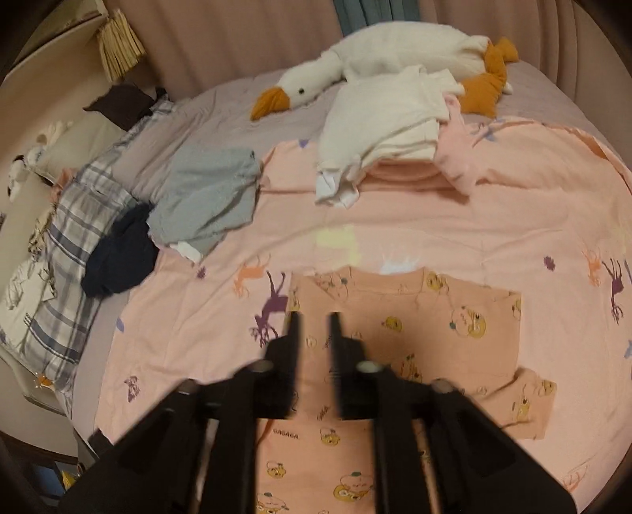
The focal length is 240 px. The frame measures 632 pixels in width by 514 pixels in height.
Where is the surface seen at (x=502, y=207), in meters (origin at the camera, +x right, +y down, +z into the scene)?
(0.314, -0.085, 0.312)

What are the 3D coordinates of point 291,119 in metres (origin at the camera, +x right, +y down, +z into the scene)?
(-0.066, -0.369, 0.564)

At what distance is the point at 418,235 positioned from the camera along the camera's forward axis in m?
0.34

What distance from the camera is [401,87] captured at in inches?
12.00

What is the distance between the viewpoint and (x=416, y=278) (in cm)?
30.3

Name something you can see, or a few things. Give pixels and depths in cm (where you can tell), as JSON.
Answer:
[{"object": "grey garment", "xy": [209, 198], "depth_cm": 45.6}, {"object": "plush goose", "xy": [395, 55]}, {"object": "pink bedspread", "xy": [435, 245], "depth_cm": 31.9}, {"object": "plaid pillow", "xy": [79, 214]}]

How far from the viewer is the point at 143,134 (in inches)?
22.84

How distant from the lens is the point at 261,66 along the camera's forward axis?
0.90 metres

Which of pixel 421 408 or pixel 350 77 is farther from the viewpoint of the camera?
pixel 350 77

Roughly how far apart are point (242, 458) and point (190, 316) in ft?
1.29

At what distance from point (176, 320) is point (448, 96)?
0.60 metres

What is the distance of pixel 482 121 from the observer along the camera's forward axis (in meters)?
0.34

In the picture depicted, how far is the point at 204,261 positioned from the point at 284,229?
17.2 cm

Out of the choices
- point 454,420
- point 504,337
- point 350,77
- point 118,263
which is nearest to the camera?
point 454,420

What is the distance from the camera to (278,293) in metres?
0.36

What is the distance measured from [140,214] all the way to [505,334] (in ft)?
2.41

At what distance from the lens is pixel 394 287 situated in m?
0.31

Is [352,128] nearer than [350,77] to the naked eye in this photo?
Yes
